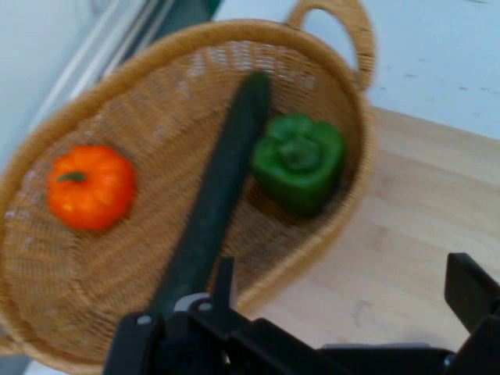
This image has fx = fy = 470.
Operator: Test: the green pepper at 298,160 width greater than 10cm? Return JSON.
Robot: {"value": false}
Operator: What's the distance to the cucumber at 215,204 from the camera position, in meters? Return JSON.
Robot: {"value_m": 0.399}
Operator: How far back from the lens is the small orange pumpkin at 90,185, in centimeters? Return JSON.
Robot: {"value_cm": 42.7}
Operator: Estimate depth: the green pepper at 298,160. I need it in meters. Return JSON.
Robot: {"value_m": 0.370}
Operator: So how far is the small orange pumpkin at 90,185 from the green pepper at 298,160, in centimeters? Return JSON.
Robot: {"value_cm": 19.2}
